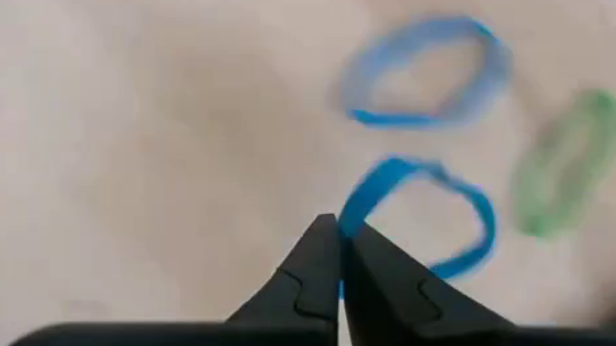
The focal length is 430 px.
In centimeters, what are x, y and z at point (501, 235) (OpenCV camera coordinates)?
(9.6, 3.1, 21.3)

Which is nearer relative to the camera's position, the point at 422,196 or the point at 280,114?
the point at 280,114

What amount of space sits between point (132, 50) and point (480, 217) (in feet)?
0.57

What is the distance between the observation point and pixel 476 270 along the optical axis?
8.50 inches

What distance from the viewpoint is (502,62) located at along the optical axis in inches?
7.53

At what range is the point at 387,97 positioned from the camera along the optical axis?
18.6 centimetres

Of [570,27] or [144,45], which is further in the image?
[570,27]

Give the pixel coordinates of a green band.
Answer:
[567, 160]

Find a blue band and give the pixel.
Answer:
[428, 217]

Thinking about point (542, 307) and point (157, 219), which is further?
point (542, 307)

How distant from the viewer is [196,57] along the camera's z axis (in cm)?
16.9

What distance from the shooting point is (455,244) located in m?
0.21

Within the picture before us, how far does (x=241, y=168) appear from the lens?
183mm

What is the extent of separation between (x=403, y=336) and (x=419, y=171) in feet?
0.46

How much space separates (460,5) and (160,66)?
12.8cm

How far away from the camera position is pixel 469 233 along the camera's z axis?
0.689 feet

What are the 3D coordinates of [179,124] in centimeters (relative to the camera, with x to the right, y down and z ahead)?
(-5.3, -2.0, 17.5)

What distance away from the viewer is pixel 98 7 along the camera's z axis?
15.9cm
